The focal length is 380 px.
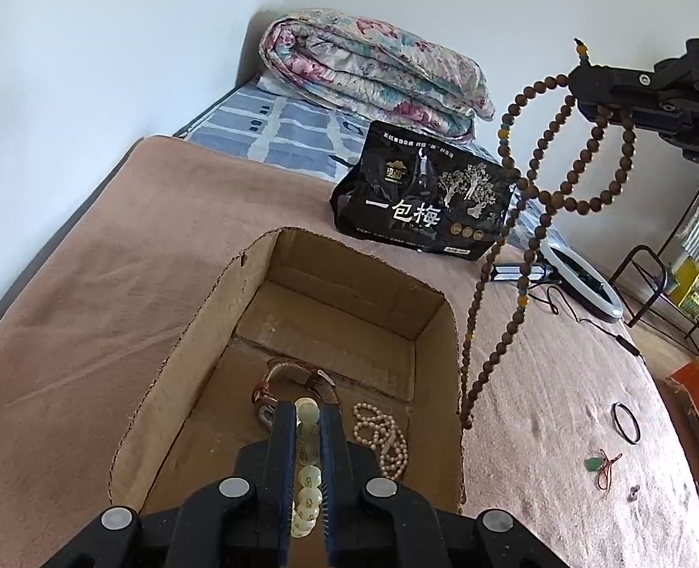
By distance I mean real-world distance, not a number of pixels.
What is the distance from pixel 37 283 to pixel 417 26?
1.59 m

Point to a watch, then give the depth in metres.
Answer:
(284,381), 0.266 metres

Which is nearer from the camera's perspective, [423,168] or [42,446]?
[42,446]

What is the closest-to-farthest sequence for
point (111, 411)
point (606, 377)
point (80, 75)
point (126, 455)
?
point (126, 455), point (111, 411), point (80, 75), point (606, 377)

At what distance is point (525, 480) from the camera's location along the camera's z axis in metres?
0.28

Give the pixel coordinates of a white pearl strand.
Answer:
(385,436)

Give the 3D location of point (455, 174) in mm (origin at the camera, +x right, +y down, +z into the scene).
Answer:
(138, -142, 464)

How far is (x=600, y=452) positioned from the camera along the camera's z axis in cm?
34.5

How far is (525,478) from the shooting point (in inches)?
11.10

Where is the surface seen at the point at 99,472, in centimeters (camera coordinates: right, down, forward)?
(-14.5, 11.0, 16.6)

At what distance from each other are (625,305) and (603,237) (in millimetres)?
451

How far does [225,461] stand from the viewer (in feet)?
0.67

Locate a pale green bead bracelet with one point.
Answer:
[307, 483]

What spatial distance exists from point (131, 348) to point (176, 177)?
27.3 cm

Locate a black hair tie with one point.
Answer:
(627, 421)

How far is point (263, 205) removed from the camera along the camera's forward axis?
0.46m

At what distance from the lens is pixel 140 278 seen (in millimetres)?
292

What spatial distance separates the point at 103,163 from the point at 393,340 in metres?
0.39

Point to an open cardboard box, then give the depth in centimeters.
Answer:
(206, 324), 22.6 centimeters

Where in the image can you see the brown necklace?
(494, 275)

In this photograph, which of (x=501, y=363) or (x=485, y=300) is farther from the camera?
(x=485, y=300)

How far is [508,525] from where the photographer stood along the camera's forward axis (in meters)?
0.06

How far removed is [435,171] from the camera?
45.9 centimetres
